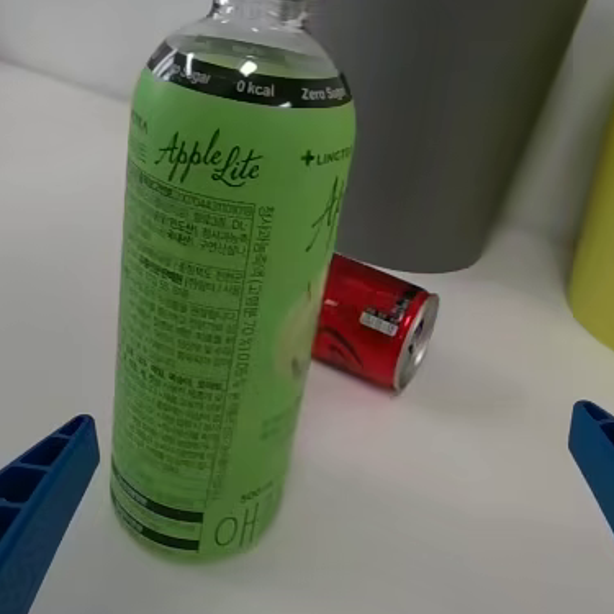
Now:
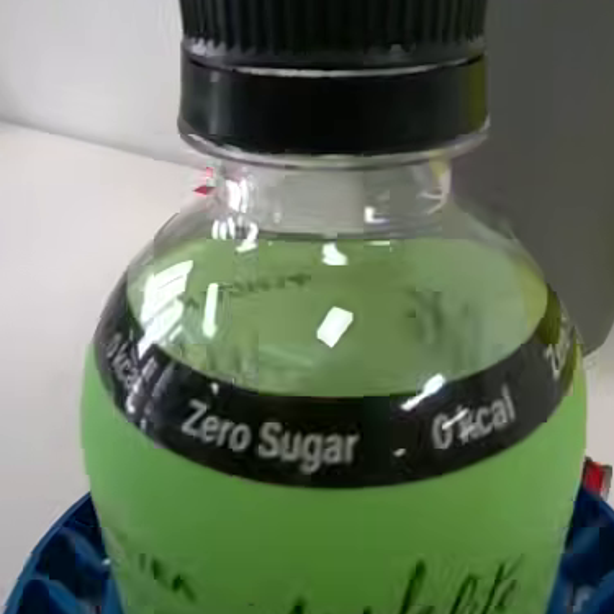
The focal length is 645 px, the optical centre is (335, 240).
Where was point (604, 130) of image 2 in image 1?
[472, 88]
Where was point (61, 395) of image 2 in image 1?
[54, 243]
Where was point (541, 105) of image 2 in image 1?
[427, 63]
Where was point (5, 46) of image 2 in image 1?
out of view
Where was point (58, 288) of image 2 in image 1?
[49, 180]
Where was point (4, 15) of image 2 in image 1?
out of view
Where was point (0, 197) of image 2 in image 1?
out of view
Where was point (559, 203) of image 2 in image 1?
[438, 140]
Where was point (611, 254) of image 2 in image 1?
[477, 187]
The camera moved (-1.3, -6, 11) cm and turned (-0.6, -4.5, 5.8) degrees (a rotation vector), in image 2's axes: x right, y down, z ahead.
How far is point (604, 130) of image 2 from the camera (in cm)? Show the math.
Match in image 1: (472, 88)
Lens distortion: small
Corrected for the turn = (472, 88) rotated by (0.6, 4.5, -5.8) degrees = (509, 62)
Parallax in x = 509 - 604 = -95 px
Pixels from centre = 509 - 335 = 174 px
Depth = (focal length * move right - pixels from centre * move ahead) / parallax = (645 * (-1.3) - 174 * 11) / (-95) = (-838.5 - 1914) / (-95) = -2752.5 / (-95) = 29.0 cm
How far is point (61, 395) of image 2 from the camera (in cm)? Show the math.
Match in image 1: (54, 243)
Lens distortion: small
Corrected for the turn = (54, 243) rotated by (0.6, 4.5, -5.8) degrees = (114, 261)
Parallax in y = 261 - 395 = -134 px
Pixels from centre = 261 - 240 = 21 px
Depth = (focal length * move down - pixels from centre * move ahead) / parallax = (645 * (-6) - 21 * 11) / (-134) = (-3870 - 231) / (-134) = -4101 / (-134) = 30.6 cm
